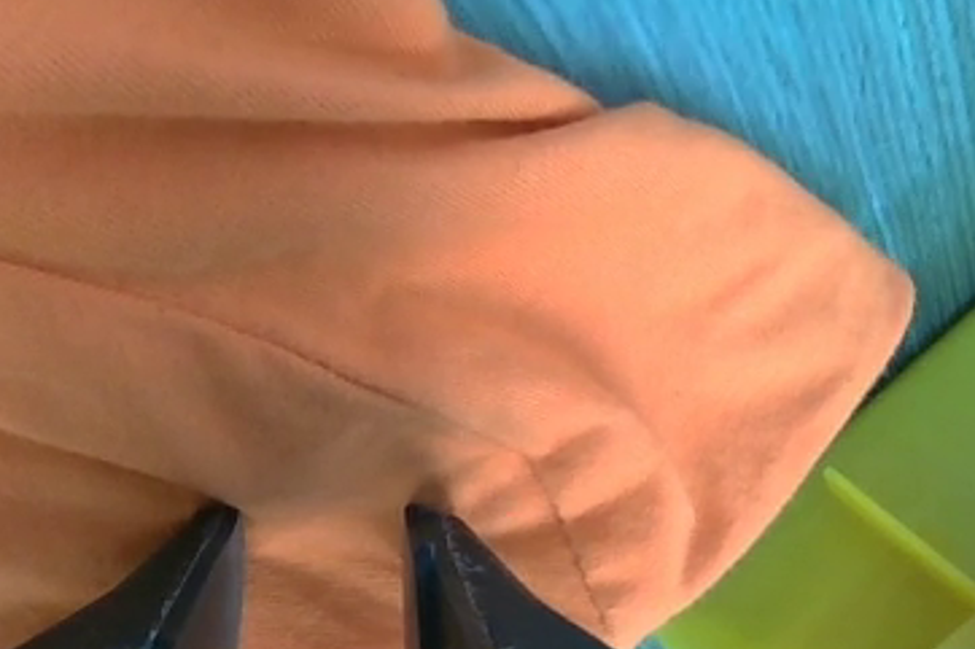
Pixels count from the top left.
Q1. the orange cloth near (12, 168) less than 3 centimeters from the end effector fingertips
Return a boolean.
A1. False

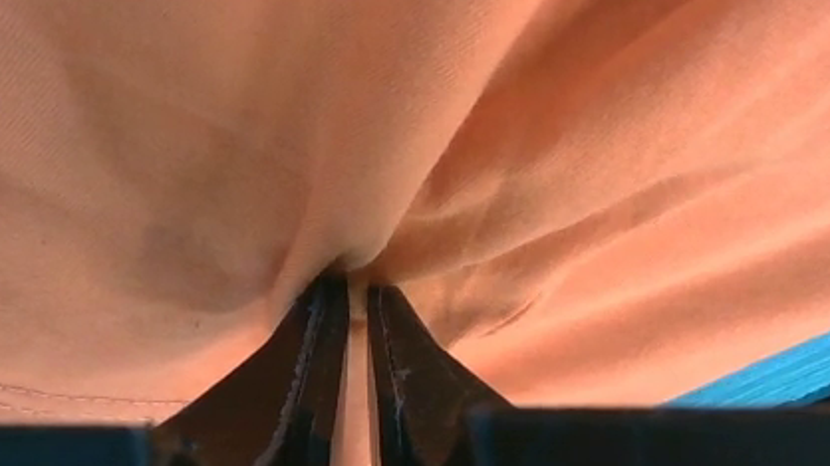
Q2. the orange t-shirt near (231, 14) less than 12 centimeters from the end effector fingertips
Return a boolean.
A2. True

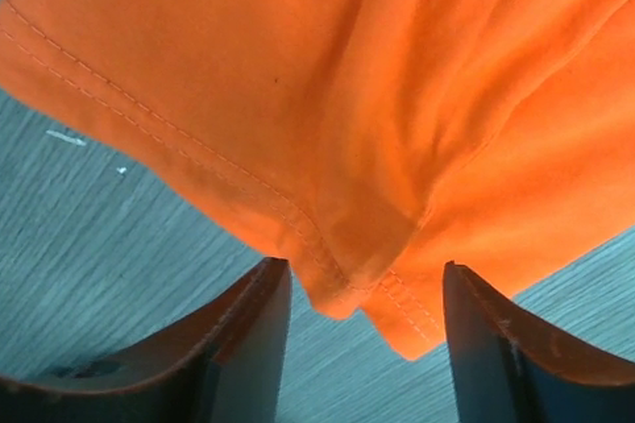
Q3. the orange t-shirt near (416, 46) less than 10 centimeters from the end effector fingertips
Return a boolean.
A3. True

